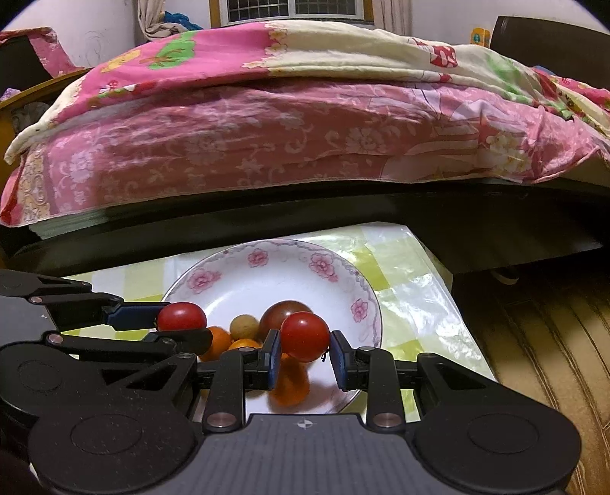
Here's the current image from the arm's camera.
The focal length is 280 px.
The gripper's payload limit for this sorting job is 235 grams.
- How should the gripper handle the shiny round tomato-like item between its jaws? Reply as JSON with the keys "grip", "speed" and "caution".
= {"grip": "light, even pressure from both sides", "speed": "slow", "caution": "squeezing too hard could split the skin"}
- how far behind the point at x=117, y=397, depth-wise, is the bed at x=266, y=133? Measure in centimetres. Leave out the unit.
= 20.1
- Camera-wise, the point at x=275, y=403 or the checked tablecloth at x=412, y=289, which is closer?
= point at x=275, y=403
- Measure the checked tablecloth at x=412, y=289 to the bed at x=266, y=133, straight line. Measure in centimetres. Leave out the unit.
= 20.7
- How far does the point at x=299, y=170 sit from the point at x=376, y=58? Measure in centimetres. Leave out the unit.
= 17.6
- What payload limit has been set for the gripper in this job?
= 235 grams
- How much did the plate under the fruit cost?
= The photo doesn't show what the plate cost, so I can't tell.
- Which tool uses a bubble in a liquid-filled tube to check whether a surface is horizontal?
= A spirit level
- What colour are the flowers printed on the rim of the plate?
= Pink
